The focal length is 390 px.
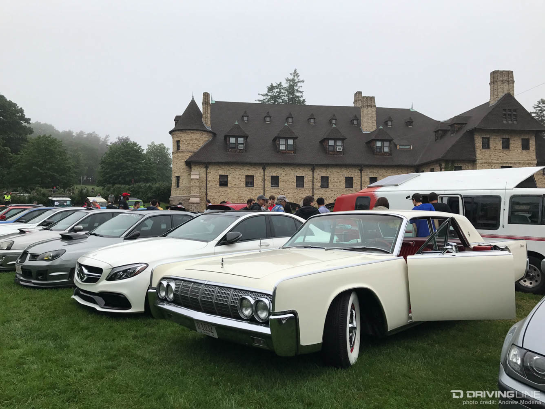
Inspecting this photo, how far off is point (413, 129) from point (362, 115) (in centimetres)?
589

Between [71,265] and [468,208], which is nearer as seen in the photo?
[71,265]

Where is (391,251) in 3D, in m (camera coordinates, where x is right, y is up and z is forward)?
(1.34, -0.53, 4.37)

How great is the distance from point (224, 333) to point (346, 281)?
4.02 feet

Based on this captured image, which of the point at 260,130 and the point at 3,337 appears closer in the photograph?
the point at 3,337

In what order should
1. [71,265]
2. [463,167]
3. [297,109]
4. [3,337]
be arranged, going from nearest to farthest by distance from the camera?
[3,337], [71,265], [463,167], [297,109]

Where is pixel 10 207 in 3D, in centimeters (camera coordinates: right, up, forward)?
(-1249, -17, 1850)

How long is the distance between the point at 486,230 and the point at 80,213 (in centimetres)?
1055

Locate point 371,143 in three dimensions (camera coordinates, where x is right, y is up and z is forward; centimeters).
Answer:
(1043, 636, 4072)

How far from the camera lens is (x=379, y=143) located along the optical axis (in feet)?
133

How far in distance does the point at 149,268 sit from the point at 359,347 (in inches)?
123

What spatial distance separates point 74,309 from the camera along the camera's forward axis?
6.06 m

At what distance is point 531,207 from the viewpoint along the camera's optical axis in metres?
8.03

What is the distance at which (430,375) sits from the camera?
3.74 m

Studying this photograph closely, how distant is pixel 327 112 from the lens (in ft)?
145

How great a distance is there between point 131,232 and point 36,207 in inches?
416

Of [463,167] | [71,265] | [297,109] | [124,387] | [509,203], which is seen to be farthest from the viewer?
[297,109]

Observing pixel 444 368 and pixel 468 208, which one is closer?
pixel 444 368

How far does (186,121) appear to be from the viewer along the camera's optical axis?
128 feet

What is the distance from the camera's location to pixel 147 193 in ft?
159

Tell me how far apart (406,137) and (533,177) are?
34.0 metres

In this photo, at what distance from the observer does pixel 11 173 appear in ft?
164

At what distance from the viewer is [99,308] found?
562 cm
